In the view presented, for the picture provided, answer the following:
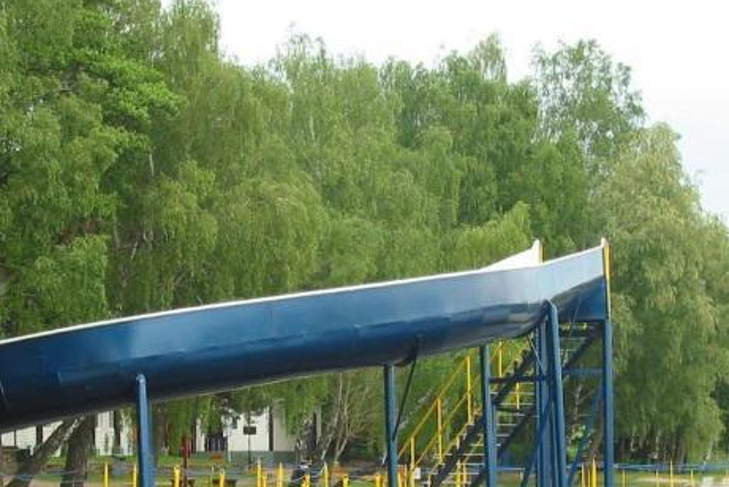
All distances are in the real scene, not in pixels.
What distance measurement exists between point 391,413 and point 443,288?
1842 millimetres

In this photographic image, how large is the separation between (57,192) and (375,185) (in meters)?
15.4

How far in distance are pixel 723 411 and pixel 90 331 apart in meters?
54.8

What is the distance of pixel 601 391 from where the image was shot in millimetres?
25256

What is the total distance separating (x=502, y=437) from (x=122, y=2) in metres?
15.4

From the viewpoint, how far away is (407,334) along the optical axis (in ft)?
62.2

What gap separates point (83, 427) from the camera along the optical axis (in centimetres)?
3965

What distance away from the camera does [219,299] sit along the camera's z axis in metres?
37.4

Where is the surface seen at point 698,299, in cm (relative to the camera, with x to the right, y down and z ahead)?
(1096, 186, 5365)

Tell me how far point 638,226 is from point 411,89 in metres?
10.0

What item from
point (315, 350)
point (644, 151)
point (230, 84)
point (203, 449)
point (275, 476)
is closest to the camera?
point (315, 350)

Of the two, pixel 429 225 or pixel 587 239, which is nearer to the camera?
pixel 429 225

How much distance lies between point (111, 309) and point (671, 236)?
76.9ft

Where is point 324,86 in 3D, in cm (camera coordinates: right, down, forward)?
(-120, -474, 4908)

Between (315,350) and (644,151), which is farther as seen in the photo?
(644,151)

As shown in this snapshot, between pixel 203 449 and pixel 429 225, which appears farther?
pixel 203 449

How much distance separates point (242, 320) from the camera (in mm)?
17702

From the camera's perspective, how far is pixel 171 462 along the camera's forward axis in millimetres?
58940

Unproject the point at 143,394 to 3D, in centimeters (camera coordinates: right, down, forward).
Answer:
(-236, 161, 1709)

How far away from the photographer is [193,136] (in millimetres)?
38357

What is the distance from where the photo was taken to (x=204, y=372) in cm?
1764

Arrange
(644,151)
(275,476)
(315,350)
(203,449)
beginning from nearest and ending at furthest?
(315,350), (275,476), (644,151), (203,449)

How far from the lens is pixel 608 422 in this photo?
79.7ft
